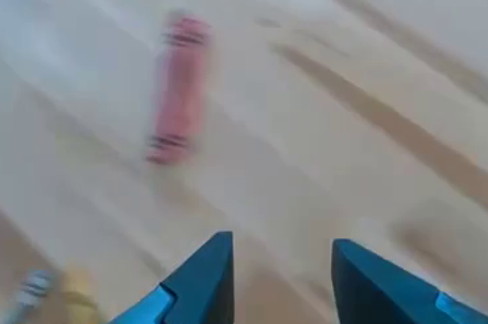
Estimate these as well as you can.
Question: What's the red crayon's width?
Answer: Roughly 2.5cm.

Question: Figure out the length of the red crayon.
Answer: Roughly 8.8cm.

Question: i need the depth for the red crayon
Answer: Roughly 25.1cm.

